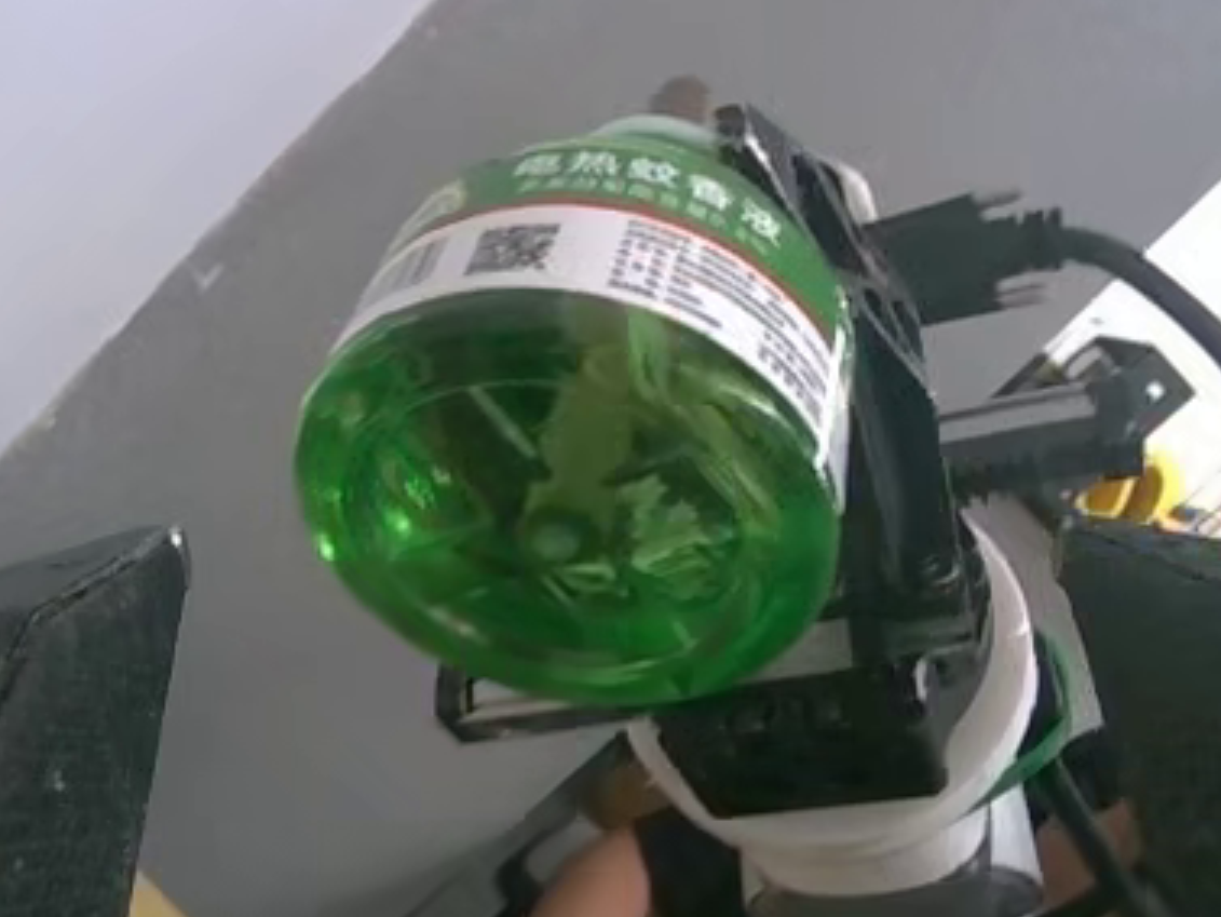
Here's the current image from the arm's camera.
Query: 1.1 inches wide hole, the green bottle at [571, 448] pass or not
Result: no
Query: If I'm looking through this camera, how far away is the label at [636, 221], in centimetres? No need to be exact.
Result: 12 centimetres
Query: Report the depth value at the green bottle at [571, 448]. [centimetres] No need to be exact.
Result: 12 centimetres
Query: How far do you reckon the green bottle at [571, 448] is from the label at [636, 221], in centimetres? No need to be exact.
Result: 2 centimetres
